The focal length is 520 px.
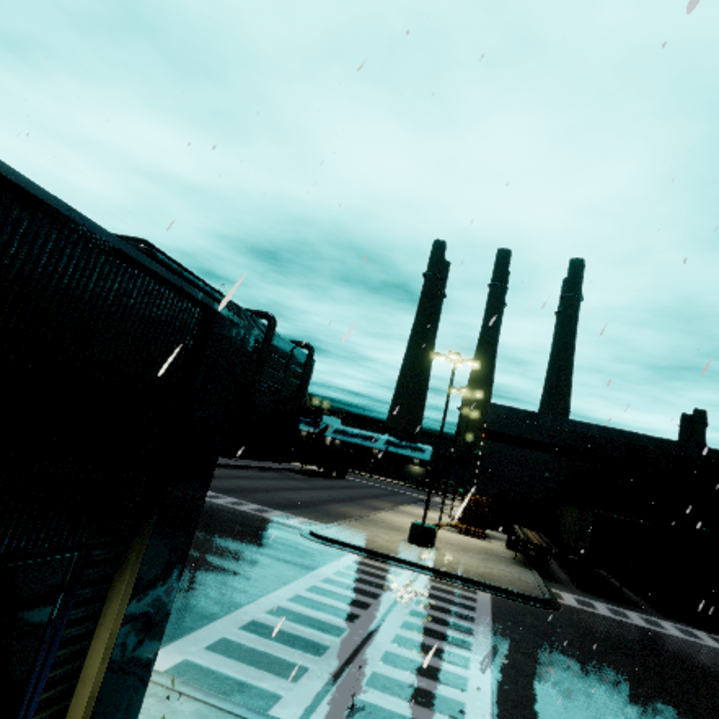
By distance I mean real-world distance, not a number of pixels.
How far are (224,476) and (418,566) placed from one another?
2198 cm

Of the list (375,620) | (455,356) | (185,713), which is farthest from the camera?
(455,356)

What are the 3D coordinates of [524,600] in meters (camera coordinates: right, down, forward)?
(6.53, 9.39, 21.13)

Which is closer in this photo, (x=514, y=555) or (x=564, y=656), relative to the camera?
(x=564, y=656)

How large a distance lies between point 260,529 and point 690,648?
17355 mm

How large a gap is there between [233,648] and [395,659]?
361 centimetres

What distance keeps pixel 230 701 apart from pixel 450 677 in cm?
561

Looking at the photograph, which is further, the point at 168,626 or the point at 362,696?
the point at 168,626

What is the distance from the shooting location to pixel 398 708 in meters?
9.78

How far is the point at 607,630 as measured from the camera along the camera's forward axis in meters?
19.8

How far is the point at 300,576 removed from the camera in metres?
17.2

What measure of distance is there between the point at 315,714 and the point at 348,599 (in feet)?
23.3

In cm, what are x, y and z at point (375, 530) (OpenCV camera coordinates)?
(100, 918, 2926)

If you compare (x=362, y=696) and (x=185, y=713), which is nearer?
(x=185, y=713)

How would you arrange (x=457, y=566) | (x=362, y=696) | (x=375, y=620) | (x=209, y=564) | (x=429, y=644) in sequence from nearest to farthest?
1. (x=362, y=696)
2. (x=429, y=644)
3. (x=375, y=620)
4. (x=209, y=564)
5. (x=457, y=566)

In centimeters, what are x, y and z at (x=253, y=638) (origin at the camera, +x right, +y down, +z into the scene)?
(-212, 565, 1139)

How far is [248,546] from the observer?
1948 cm

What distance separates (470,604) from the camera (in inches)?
741

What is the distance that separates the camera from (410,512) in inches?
1760

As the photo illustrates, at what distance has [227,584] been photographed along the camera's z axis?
47.8 feet

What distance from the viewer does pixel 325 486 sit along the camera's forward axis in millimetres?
54015

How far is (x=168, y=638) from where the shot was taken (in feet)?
34.3

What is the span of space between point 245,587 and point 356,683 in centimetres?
520
